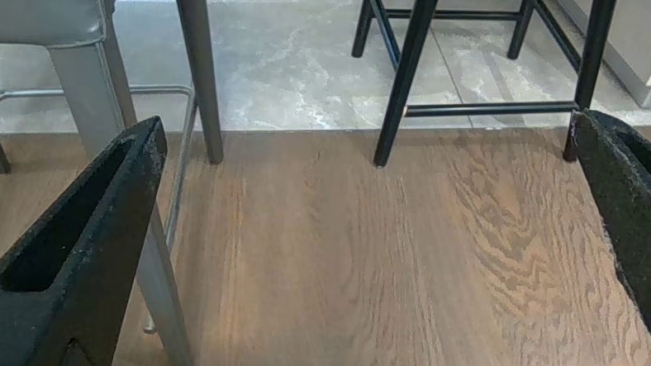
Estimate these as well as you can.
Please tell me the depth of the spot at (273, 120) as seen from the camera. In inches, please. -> 43.0 in
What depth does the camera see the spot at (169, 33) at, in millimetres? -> 1289 mm
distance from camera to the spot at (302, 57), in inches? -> 49.2 in
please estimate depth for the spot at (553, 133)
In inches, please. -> 43.9 in
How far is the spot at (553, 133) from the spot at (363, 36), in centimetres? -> 47.1 cm
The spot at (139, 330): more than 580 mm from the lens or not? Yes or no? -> yes
